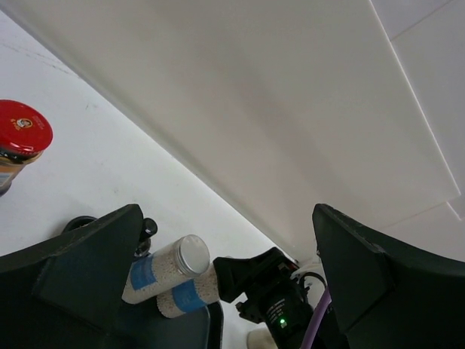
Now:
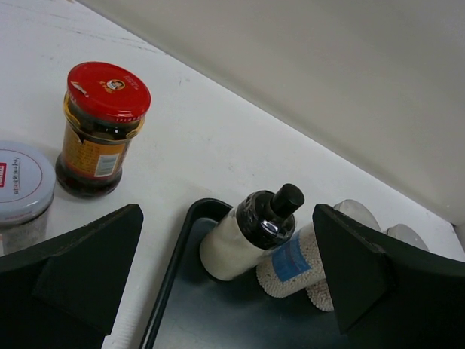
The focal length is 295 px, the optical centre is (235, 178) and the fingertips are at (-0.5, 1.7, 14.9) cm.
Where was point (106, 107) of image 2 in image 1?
[12, 141]
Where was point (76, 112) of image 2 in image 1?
out of view
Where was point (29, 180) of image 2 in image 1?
out of view
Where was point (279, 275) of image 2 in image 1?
[133, 285]
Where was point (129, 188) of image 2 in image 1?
[14, 198]
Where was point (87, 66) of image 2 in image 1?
[2, 104]
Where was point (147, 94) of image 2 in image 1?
[50, 133]
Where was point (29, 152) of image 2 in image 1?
out of view
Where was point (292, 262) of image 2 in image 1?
[144, 275]
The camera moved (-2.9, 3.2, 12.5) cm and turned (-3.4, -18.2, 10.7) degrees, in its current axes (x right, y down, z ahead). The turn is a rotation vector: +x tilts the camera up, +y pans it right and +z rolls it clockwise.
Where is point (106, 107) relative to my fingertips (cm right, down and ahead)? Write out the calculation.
In image 1: (12, 141)
Lens distortion: small
Without the rotation = (12, 141) rotated by (3.4, 18.2, -10.7) degrees = (129, 158)
Disparity in y = 158 − 107 = 51 px
Pixels from centre = 158 − 178 = -20 px
Depth = (focal length × move down − pixels from centre × move ahead) / disparity = (295 × 3.2 − (-20) × 12.5) / 51 = (944 − (-250)) / 51 = 1194 / 51 = 23.4 cm
Right of the camera = (x − centre x) × depth / focal length = (106 − 235) × 23.4 / 295 = -10.2 cm
Down from the camera = (y − centre y) × depth / focal length = (107 − 178) × 23.4 / 295 = -5.6 cm
Offset = (right, down, depth) − fingertips = (-10.2, -5.6, 23.4) − (-0.5, 1.7, 14.9) = (-9.7, -7.3, 8.5) cm
Between the fingers? no
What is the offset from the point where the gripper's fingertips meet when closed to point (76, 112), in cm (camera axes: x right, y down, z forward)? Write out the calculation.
In image 1: out of view, so can't triangulate
Depth by eye ≈ 22.8 cm
Right of the camera ≈ -12.5 cm
Down from the camera ≈ -5.1 cm
Offset = (right, down, depth) − fingertips = (-12.5, -5.1, 22.8) − (-0.5, 1.7, 14.9) = (-12.0, -6.8, 7.9) cm
Between the fingers? no
